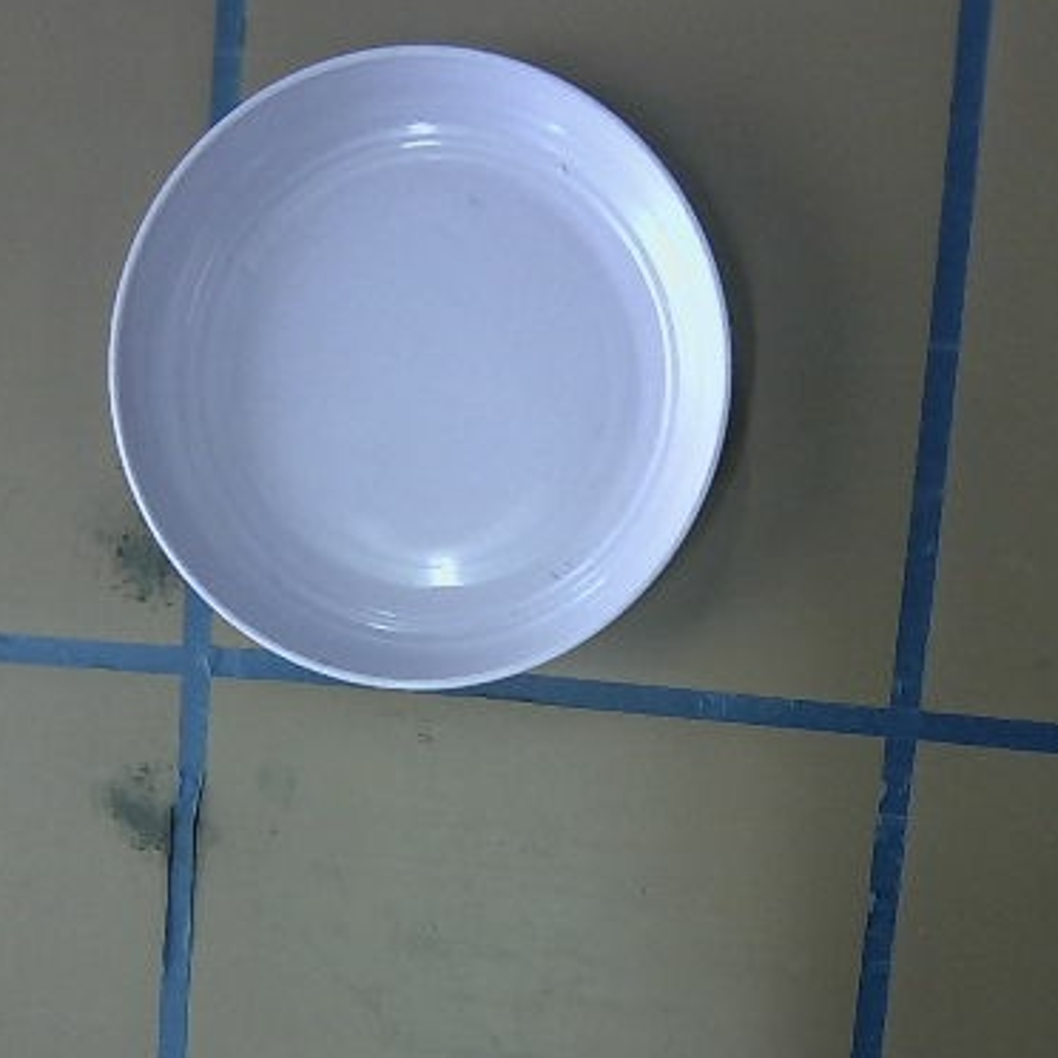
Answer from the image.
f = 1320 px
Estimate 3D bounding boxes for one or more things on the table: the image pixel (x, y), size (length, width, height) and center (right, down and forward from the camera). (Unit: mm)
1. white plate: [419, 356], [192, 190, 23], [-33, -48, 432] mm

